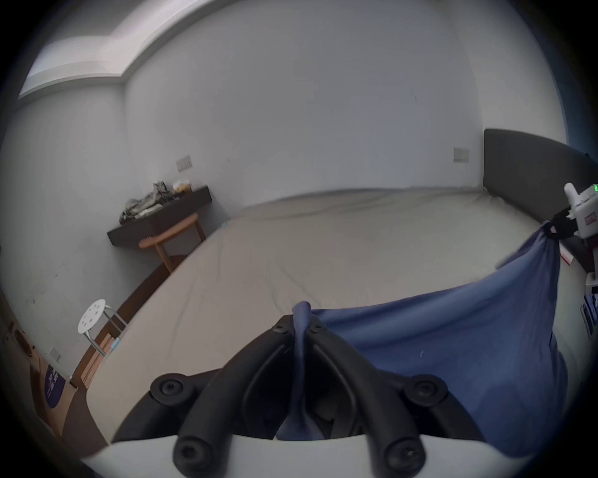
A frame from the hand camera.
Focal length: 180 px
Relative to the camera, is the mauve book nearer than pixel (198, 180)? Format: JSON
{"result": null}
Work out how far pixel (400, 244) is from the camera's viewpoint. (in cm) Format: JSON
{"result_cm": 54.6}
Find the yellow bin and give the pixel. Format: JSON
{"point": null}
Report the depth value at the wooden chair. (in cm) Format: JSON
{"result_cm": 82.4}
